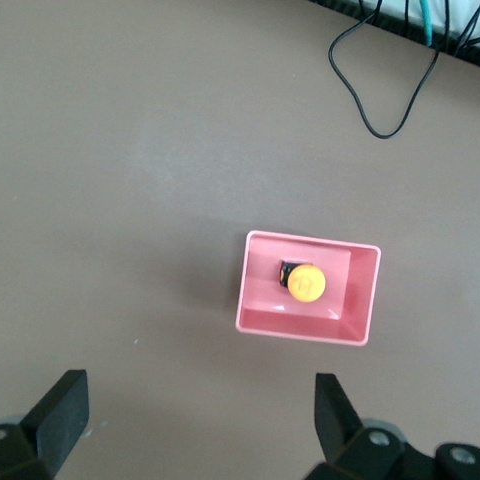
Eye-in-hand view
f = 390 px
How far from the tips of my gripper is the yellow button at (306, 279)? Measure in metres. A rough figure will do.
0.25 metres
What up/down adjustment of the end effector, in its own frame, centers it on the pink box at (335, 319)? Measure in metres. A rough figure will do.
0.07 metres down
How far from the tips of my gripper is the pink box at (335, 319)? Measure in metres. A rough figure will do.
0.35 metres
